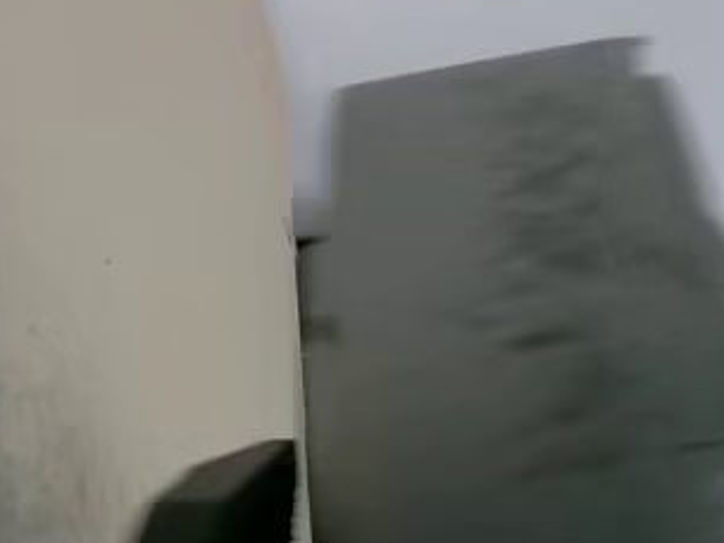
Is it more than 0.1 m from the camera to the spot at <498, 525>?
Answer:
No.
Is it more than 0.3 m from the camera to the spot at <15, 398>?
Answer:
No.
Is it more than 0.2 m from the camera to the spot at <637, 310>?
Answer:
No.
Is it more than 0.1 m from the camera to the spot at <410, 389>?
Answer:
No.
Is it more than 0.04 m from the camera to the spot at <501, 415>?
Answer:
Yes.
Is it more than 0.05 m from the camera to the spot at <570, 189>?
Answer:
Yes.
